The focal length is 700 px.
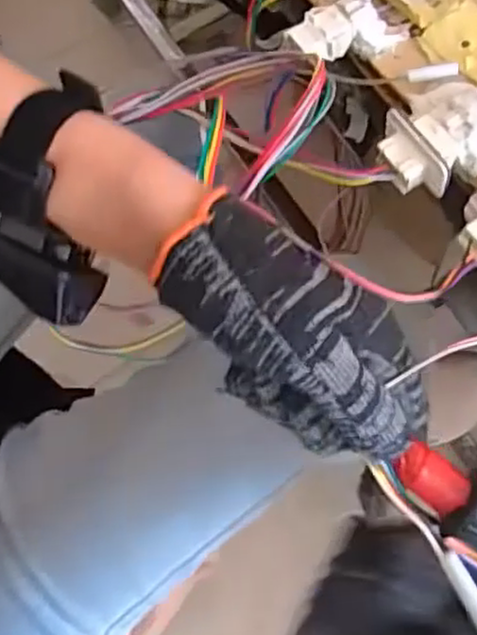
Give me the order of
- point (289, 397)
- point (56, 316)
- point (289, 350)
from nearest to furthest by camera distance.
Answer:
point (289, 350)
point (289, 397)
point (56, 316)

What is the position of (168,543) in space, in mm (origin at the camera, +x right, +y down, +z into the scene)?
(-42, 141, 473)

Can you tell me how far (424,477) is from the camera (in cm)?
28.5

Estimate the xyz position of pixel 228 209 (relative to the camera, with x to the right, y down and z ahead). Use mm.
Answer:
(-4, -43, 272)

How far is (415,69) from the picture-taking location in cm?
32.9

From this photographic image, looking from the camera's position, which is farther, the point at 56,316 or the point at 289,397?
the point at 56,316

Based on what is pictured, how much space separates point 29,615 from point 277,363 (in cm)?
30.1

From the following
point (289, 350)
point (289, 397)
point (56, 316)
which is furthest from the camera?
point (56, 316)

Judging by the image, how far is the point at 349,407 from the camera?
26.7 cm

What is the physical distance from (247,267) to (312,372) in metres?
0.04

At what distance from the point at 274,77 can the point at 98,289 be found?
5.44 inches

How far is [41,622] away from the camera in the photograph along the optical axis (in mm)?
473

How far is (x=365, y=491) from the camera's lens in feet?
0.97

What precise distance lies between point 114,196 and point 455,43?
0.19 m

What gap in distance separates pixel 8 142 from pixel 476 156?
0.687 feet

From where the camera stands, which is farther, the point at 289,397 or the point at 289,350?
the point at 289,397

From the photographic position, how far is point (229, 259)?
0.26m

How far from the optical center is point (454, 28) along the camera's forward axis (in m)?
0.34

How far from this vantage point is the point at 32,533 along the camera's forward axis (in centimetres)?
48.9

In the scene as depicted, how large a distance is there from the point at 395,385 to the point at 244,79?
17.5 cm

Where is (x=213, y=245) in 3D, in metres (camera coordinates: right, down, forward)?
(-0.009, -0.028, 0.262)

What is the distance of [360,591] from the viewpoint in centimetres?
34.0
